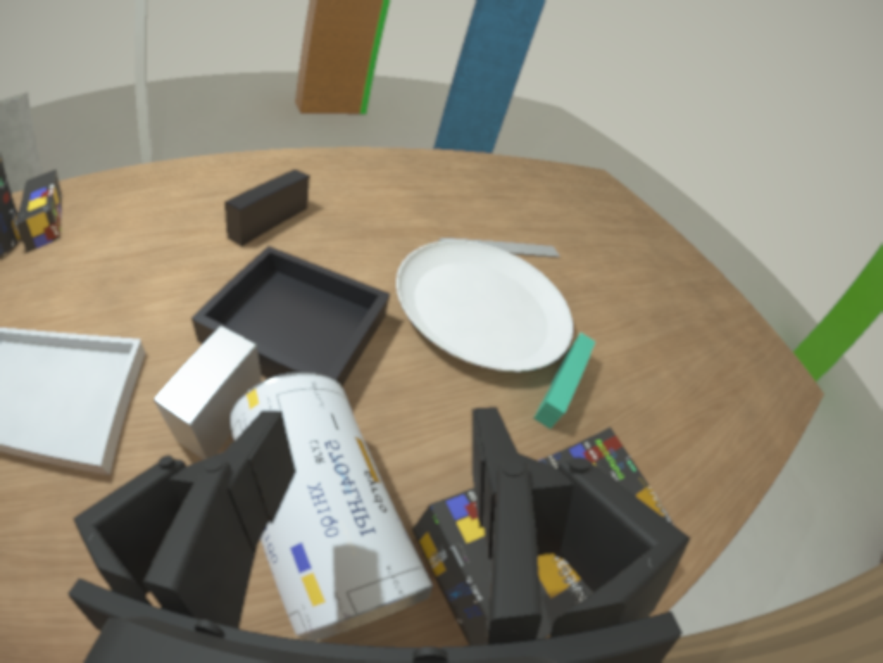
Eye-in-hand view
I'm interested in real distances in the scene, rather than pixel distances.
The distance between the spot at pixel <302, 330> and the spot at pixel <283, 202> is 6.1 in.
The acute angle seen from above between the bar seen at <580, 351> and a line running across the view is 58°.
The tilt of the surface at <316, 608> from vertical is 52°.
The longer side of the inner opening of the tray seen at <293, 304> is 3.9 in.
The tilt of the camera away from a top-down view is 46°.
